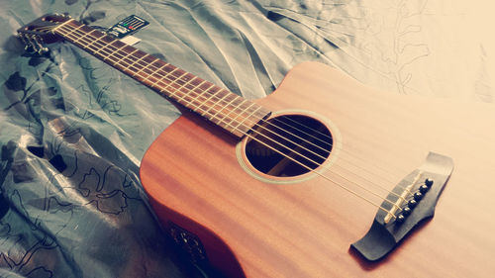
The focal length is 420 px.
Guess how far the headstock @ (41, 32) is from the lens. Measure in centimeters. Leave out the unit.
72.9
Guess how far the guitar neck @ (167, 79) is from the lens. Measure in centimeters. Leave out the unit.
61.8
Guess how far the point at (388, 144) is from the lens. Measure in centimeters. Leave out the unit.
51.3
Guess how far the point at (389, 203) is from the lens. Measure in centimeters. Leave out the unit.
45.6
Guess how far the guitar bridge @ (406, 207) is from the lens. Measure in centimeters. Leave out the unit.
44.6
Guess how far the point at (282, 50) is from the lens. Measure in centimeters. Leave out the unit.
78.0
